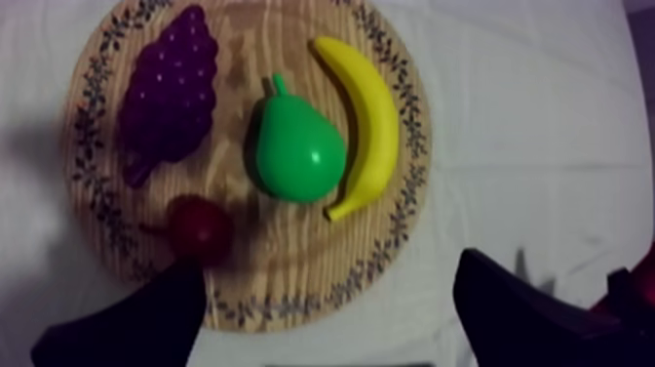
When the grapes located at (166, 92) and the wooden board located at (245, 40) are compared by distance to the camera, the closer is the grapes.
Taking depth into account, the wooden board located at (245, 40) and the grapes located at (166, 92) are 10cm apart.
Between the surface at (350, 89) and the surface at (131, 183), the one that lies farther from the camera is the surface at (350, 89).
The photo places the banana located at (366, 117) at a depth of 31cm.
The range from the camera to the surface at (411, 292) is 37cm.
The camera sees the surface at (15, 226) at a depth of 22cm.
